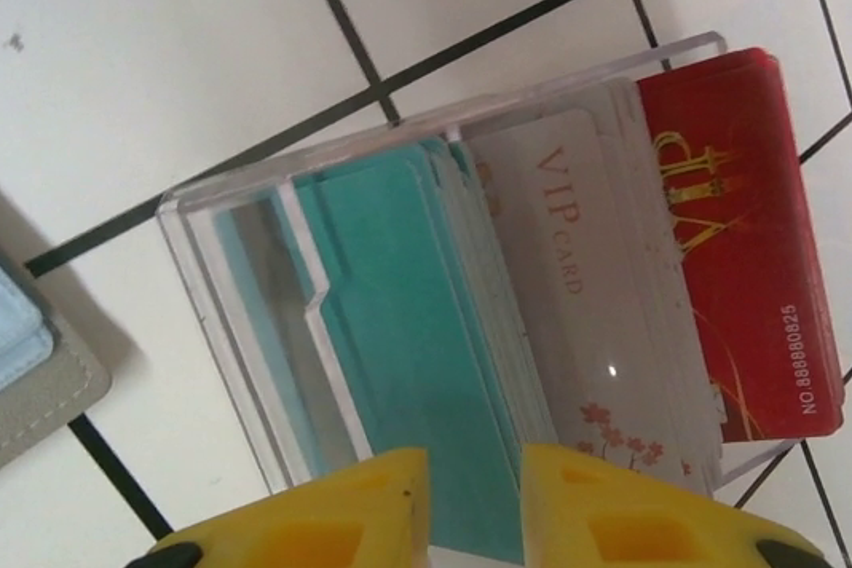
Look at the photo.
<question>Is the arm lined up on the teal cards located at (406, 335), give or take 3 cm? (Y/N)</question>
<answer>Y</answer>
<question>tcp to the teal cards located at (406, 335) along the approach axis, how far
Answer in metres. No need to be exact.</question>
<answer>0.03 m</answer>
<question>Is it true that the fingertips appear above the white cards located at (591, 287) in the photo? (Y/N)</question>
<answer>N</answer>
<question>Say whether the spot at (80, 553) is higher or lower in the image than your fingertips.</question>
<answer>lower</answer>
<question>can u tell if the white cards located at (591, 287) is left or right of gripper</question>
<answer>right</answer>
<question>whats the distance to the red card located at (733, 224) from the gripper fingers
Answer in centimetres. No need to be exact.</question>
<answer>8 cm</answer>
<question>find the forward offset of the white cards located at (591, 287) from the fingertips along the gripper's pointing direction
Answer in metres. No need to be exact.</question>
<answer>0.04 m</answer>
